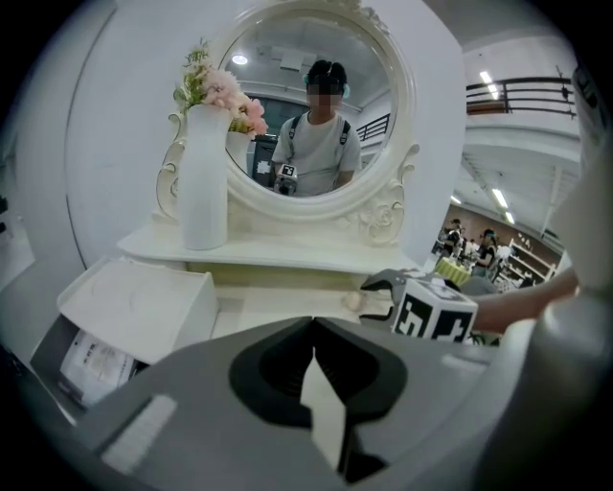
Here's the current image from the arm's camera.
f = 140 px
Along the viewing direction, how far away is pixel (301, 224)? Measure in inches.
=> The depth is 13.6 inches.
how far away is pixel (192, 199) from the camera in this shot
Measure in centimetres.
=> Roughly 19.0 centimetres from the viewpoint.
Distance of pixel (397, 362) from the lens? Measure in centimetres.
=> 4.0 centimetres from the camera.
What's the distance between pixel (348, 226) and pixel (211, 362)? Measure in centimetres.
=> Approximately 37.6 centimetres.
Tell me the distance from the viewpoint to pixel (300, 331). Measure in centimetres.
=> I'd say 8.7 centimetres.
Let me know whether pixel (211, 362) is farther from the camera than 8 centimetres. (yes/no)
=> no
